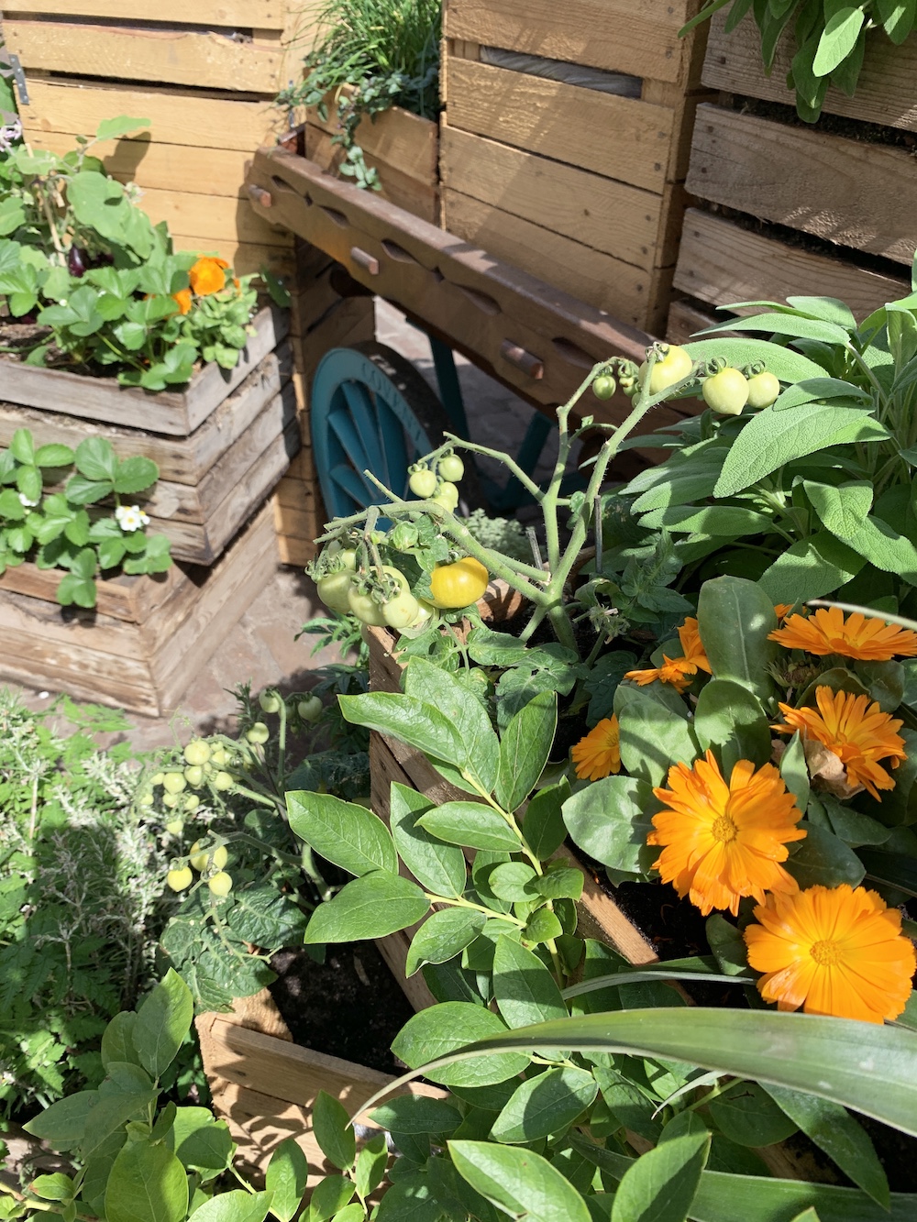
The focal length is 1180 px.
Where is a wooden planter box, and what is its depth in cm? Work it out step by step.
Location: (442, 792)
Endpoints: (365, 631), (629, 961)
Size in pixels = √((629 − 365)² + (961 − 631)²) = 423 px
True size ≈ 28.8 cm
Depth = focal length × true size ÷ size in pixels = 1180 × 28.8 ÷ 423 = 80.3 cm
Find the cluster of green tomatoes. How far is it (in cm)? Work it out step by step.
Location: (712, 386)
Endpoints: (600, 377), (778, 389)
Size in pixels = √((778 − 600)² + (389 − 377)²) = 178 px
True size ≈ 10.8 cm
Depth = focal length × true size ÷ size in pixels = 1180 × 10.8 ÷ 178 = 71.6 cm
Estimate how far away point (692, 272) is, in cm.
106.0
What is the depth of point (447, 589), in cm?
75.3
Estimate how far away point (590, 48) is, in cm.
107.0
